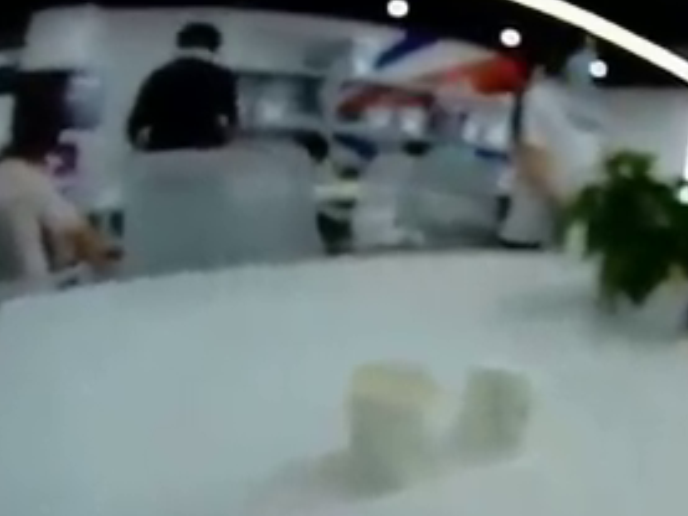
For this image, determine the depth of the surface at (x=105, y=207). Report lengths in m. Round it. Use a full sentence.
In this image, the depth of the surface at (x=105, y=207) is roughly 2.91 metres.
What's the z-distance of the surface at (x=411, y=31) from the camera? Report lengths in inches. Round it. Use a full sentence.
Seen from the camera, the surface at (x=411, y=31) lies at a depth of 215 inches.
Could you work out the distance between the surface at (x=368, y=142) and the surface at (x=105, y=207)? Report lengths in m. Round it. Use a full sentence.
Taking depth into account, the surface at (x=368, y=142) and the surface at (x=105, y=207) are 3.14 metres apart.
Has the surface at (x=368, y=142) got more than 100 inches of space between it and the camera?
yes
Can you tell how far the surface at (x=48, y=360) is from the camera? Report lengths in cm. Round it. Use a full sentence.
Looking through the camera, the surface at (x=48, y=360) is about 63 centimetres away.
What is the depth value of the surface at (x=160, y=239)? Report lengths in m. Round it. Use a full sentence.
The surface at (x=160, y=239) lies at roughly 1.10 metres from the camera.
